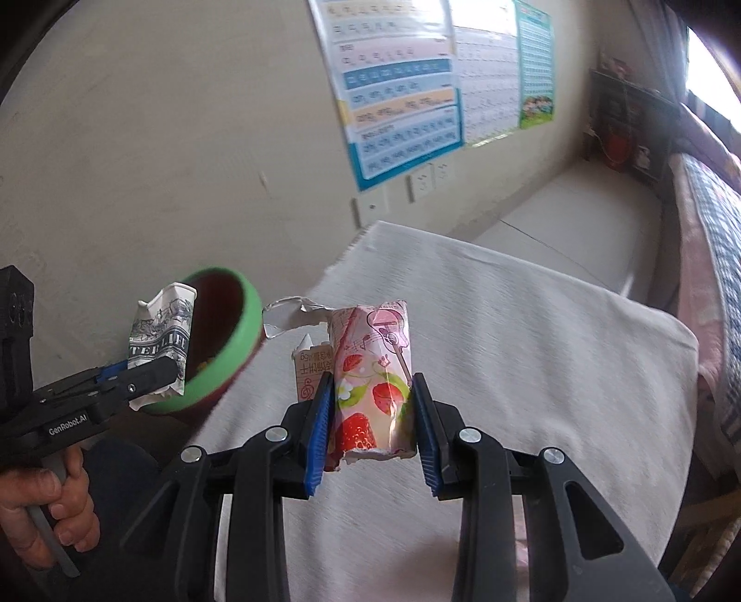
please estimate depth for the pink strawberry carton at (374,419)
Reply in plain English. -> 94 mm from the camera.
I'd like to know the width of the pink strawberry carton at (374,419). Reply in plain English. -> 28 mm wide.
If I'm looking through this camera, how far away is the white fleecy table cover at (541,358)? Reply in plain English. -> About 253 mm from the camera.
